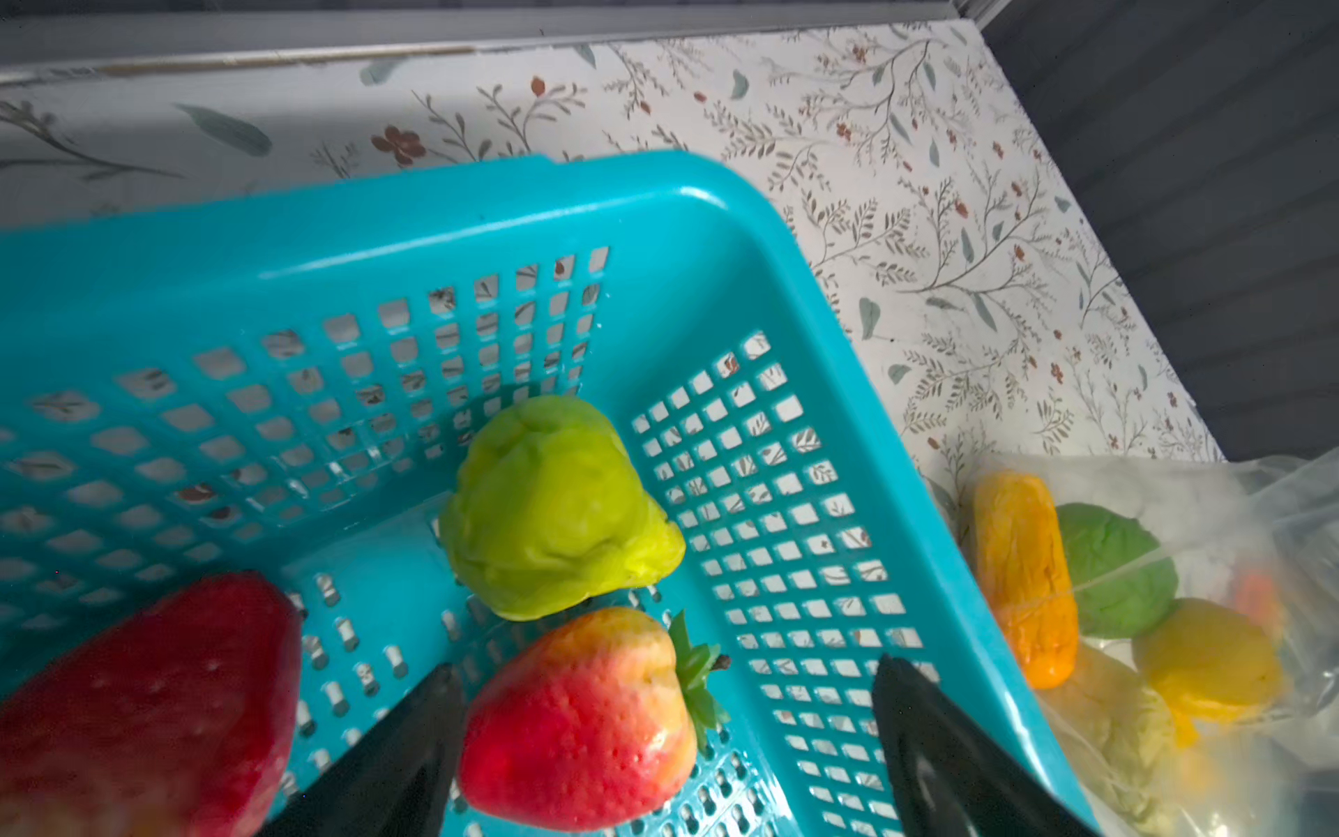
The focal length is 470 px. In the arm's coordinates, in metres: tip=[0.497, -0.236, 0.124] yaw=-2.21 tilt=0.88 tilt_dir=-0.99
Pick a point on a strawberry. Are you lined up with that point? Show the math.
Strawberry: at (579, 725)
Where the gripper would land, going straight down: (595, 661)
Gap right in the image ≈ -0.003 m
Gap up in the image ≈ -0.016 m
Image right, in the arm's axes = (cos(yaw), sin(yaw)) = (cos(-2.21), sin(-2.21)) = (-0.597, -0.803)
Image up, in the arm's axes = (-sin(yaw), cos(yaw)) = (0.803, -0.597)
Move = gap right * image right + gap up * image up = -0.003 * (-0.597, -0.803) + (-0.016) * (0.803, -0.597) = (-0.011, 0.012) m
Target = tip + move = (0.497, -0.236) + (-0.011, 0.012) = (0.486, -0.224) m
Length of the move = sqrt((-0.011)^2 + 0.012^2) = 0.016 m
Lined up (within 0.02 m)? 0.016 < 0.02, so yes
